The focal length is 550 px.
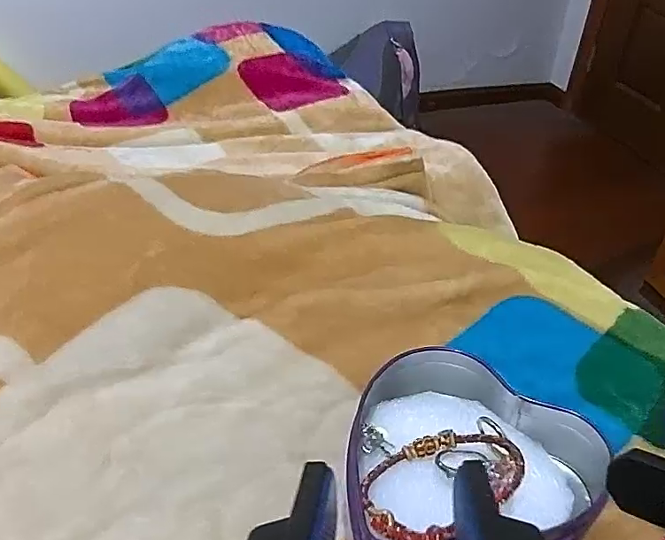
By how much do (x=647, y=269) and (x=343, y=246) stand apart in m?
1.249

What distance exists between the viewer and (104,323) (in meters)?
0.256

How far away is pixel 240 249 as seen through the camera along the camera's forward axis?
304mm

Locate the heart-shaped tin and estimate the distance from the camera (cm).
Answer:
(560, 414), 19.3 cm

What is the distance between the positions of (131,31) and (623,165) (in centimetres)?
160.9

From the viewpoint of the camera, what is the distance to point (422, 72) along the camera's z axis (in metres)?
1.735

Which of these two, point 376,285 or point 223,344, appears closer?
point 223,344

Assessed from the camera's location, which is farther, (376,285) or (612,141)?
(612,141)

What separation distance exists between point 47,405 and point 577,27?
2163 mm

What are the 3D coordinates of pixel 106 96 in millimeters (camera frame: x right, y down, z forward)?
(-296, -232, 644)

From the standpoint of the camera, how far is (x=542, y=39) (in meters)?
1.861

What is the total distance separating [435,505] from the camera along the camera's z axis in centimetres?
17.1

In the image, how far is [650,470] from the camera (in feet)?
0.366

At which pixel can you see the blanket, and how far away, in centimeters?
(87, 321), 25.5 centimeters

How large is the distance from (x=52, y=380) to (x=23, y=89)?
119.6 centimetres

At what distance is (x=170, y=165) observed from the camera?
0.522 m

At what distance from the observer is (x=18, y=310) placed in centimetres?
25.0

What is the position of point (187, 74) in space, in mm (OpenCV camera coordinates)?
(-185, -247, 638)

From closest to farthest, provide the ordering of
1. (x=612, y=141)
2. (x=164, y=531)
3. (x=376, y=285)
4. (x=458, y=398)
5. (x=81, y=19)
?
(x=164, y=531) → (x=458, y=398) → (x=376, y=285) → (x=81, y=19) → (x=612, y=141)
